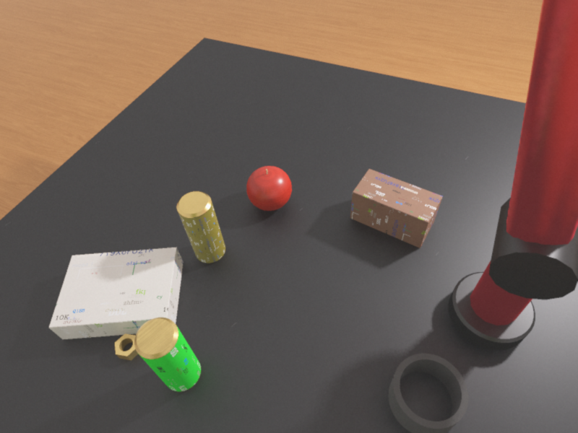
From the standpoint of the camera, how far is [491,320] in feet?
1.93

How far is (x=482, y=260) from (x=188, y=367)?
1.624 feet

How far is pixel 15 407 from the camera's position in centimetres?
59.4

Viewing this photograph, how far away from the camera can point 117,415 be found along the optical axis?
0.58 metres

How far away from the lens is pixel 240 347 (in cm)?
63.1

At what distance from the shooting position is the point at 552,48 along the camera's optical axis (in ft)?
1.03

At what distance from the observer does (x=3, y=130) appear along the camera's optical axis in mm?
2133

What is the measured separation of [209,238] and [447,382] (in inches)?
15.95

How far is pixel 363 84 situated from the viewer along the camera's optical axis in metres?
1.04

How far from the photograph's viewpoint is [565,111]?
1.106 ft

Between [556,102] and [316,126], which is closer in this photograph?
[556,102]

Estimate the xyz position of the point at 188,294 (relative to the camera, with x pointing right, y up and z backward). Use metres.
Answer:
(-0.166, -0.128, -0.693)

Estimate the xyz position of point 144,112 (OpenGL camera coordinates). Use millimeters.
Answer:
(-348, 252, -1013)

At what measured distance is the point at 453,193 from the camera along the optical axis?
798 mm

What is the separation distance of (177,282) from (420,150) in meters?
0.55

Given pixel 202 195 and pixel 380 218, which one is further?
pixel 380 218

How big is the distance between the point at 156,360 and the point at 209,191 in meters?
0.40

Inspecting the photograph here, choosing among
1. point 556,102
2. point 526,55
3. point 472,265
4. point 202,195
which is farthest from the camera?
point 526,55

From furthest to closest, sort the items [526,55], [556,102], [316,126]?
[526,55]
[316,126]
[556,102]

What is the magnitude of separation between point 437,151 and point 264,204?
38.8 cm

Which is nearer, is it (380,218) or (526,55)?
(380,218)

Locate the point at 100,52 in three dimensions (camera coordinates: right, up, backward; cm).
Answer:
(-115.8, 100.7, -257.5)

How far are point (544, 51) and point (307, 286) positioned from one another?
469 mm
